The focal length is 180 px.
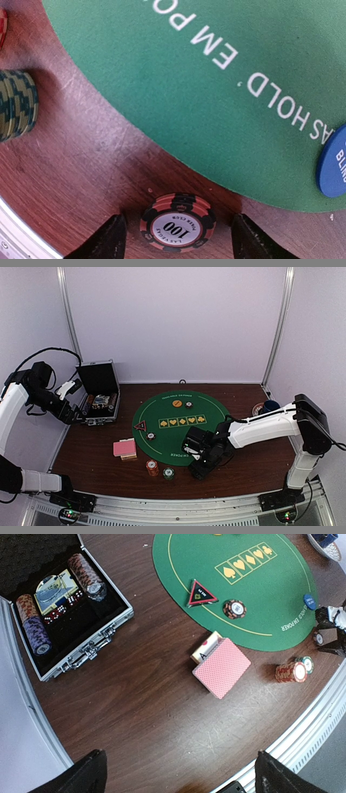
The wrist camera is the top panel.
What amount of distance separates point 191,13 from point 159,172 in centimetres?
7.4

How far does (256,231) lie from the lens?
0.228 feet

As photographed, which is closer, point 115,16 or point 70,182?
point 115,16

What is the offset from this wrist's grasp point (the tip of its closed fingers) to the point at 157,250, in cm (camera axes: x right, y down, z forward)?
(-1.3, 2.5, 0.8)

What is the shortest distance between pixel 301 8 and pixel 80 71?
113mm

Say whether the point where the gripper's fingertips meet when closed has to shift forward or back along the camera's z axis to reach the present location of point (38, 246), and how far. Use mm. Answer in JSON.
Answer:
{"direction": "forward", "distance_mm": 20}

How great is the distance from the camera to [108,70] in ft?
0.244

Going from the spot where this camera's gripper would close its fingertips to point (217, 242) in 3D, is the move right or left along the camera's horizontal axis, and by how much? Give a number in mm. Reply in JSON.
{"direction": "right", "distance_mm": 25}

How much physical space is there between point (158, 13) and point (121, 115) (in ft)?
0.159

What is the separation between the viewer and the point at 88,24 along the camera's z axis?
69 mm

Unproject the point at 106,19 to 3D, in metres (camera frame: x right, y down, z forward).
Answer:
(-0.031, -0.049, 0.069)

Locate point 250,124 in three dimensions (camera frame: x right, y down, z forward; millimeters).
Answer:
(33, -2, 77)

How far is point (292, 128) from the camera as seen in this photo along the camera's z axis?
7.7 centimetres

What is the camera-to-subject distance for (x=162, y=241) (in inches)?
3.52

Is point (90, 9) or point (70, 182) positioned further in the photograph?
point (70, 182)

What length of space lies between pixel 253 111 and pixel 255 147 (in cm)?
1.7

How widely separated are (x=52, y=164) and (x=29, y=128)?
0.081 feet

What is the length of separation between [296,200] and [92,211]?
0.122 metres

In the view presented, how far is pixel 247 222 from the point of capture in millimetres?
78

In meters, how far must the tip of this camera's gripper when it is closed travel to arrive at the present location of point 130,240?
0.036

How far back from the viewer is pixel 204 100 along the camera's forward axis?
75mm

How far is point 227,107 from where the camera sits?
0.076 metres

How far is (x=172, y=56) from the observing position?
0.072m

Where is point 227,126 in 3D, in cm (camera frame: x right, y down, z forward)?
(2.2, -0.1, 7.8)
